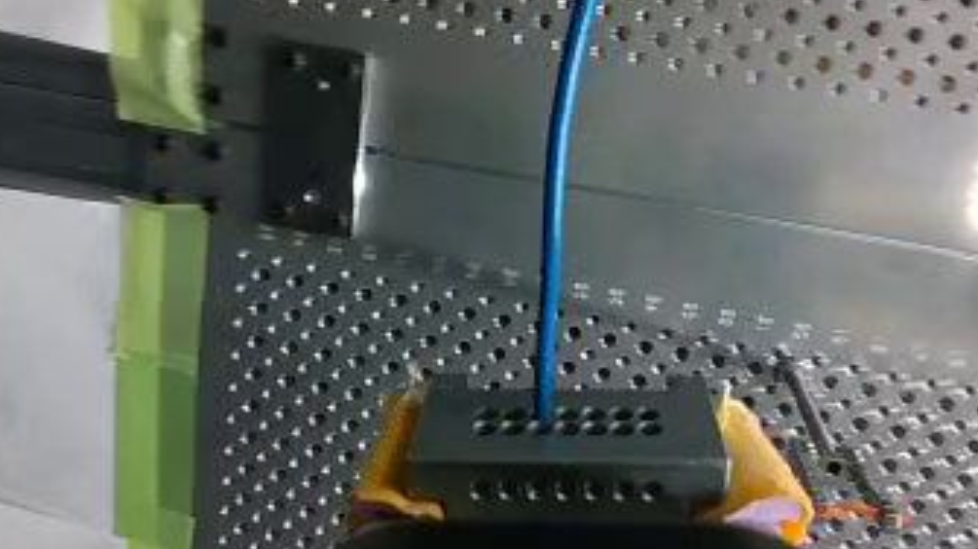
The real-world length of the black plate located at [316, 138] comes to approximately 0.10 metres.
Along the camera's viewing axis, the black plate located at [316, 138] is 0.47 metres out.
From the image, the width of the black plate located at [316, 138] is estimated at 0.05 metres.
